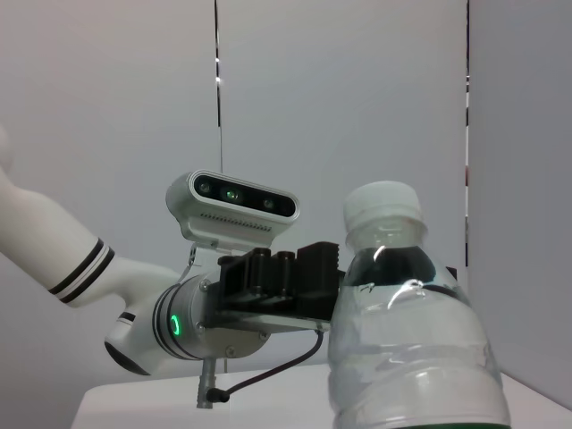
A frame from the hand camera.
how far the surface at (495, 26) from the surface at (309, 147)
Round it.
32 cm
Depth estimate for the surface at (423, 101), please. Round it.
87 cm
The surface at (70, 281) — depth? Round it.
46 cm
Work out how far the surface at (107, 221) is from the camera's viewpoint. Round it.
80 cm
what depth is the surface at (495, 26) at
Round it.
80 cm
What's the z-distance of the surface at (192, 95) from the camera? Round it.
81 cm
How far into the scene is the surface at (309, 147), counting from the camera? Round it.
84 cm
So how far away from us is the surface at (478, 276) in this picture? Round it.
85 cm
